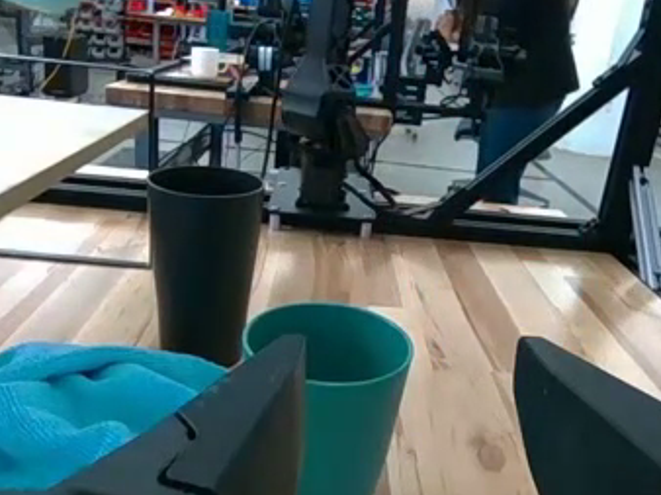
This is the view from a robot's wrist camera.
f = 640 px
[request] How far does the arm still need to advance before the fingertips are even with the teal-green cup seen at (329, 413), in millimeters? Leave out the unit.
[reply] 132
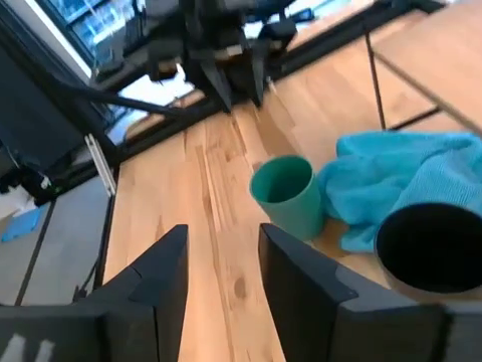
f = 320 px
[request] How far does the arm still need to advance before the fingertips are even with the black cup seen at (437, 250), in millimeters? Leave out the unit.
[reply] 141
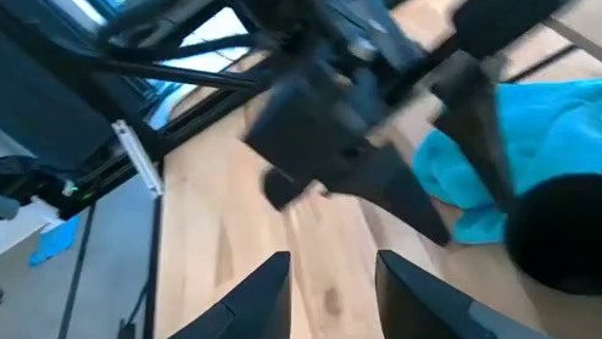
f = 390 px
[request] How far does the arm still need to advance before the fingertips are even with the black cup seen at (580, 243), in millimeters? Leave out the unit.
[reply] 138
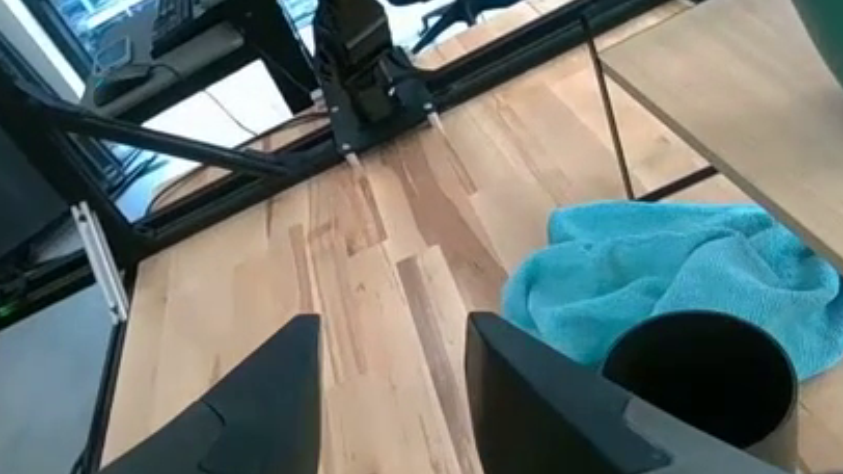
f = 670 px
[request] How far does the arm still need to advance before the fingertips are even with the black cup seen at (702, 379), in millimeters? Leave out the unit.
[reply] 178
